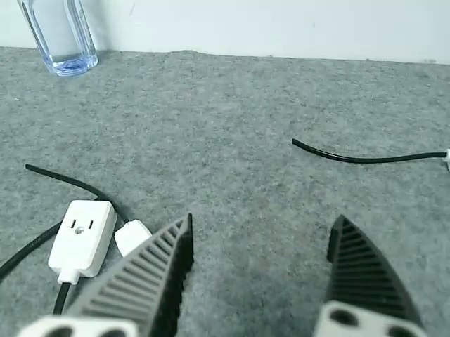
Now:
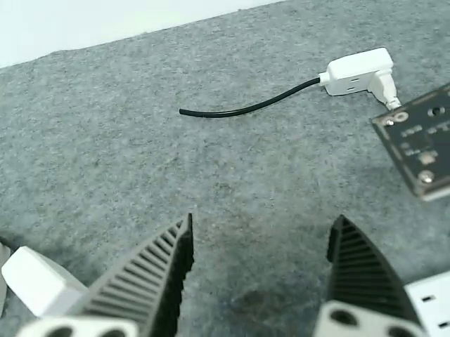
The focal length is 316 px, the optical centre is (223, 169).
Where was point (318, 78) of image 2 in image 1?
[443, 153]
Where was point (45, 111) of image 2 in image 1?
[168, 102]
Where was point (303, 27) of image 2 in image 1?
[432, 95]
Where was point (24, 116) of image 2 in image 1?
[150, 101]
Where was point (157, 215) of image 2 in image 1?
[252, 232]
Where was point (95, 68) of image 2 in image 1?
[219, 75]
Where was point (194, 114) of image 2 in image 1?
[306, 147]
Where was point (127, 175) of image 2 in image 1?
[231, 184]
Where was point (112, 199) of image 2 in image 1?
[213, 202]
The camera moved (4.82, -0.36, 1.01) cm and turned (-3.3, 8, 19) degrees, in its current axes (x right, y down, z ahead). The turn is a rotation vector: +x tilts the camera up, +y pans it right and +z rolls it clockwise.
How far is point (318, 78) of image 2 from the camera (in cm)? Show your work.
Match in image 1: (443, 153)
Lens distortion: small
Corrected for the turn = (443, 153) rotated by (3.3, -8, -19) degrees = (367, 78)
Disparity in x = 367 - 318 = 49 px
Pixels from centre = 367 - 223 = 144 px
Depth = (focal length * move right - pixels from centre * move ahead) / disparity = (316 * 4.82 - 144 * 1.01) / 49 = (1523.12 - 145.44) / 49 = 1377.68 / 49 = 28.1 cm
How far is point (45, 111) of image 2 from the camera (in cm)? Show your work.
Match in image 1: (168, 102)
Lens distortion: small
Corrected for the turn = (168, 102) rotated by (3.3, -8, -19) degrees = (98, 110)
Disparity in x = 98 - 45 = 53 px
Pixels from centre = 98 - 223 = -125 px
Depth = (focal length * move right - pixels from centre * move ahead) / disparity = (316 * 4.82 - (-125) * 1.01) / 53 = (1523.12 - (-126.25)) / 53 = 1649.37 / 53 = 31.1 cm
